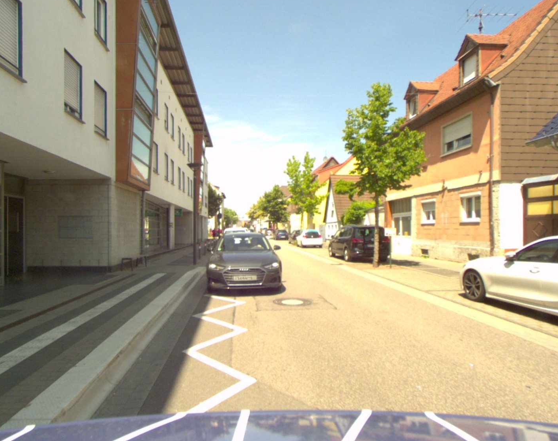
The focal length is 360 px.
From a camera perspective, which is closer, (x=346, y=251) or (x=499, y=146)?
(x=499, y=146)

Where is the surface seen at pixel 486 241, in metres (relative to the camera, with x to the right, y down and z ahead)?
(7.83, 0.85, 14.56)

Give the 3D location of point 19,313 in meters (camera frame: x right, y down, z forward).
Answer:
(-4.78, 1.70, 6.09)

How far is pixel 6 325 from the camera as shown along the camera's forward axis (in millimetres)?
5236

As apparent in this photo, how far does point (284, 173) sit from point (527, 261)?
2685 cm

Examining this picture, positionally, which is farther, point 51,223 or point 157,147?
point 157,147

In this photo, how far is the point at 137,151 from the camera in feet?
45.7

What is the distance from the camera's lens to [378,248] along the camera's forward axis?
582 inches

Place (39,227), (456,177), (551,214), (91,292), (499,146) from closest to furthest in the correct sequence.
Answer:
(91,292), (39,227), (551,214), (499,146), (456,177)

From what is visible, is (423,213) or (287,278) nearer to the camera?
(287,278)

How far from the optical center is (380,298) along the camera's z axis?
903cm

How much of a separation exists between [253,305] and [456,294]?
17.9 feet

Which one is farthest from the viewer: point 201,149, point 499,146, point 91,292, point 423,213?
point 201,149

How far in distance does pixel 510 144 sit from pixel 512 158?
0.50 m

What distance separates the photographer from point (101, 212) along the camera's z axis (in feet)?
35.9

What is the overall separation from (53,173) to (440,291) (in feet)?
35.9

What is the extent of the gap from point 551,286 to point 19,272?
42.3 ft

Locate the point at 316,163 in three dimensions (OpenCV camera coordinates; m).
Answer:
(3.19, -5.10, 33.31)

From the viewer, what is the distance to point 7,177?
9.62 metres

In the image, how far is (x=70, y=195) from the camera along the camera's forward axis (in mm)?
10829

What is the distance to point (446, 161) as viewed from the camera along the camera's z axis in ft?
56.3

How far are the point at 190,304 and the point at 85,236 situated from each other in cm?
529

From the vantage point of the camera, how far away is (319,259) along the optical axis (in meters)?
20.0
